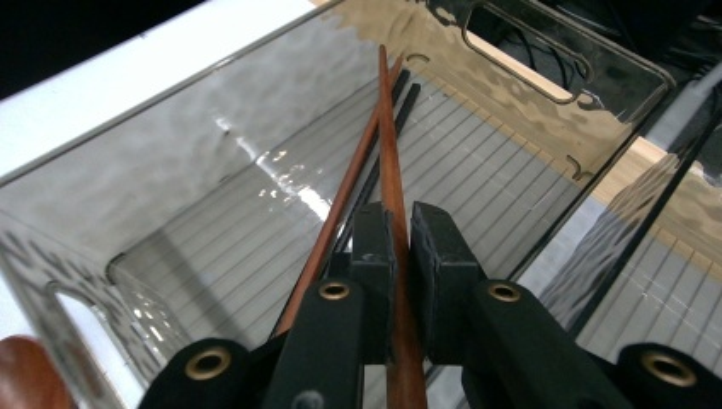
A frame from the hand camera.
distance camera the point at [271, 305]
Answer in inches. About 7.5 inches from the camera.
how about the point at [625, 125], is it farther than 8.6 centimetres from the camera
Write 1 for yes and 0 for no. 1
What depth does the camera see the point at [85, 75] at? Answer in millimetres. 263 millimetres or so.
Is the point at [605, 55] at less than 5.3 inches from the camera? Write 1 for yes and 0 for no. 0
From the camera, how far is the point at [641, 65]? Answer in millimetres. Its depth is about 180 millimetres.
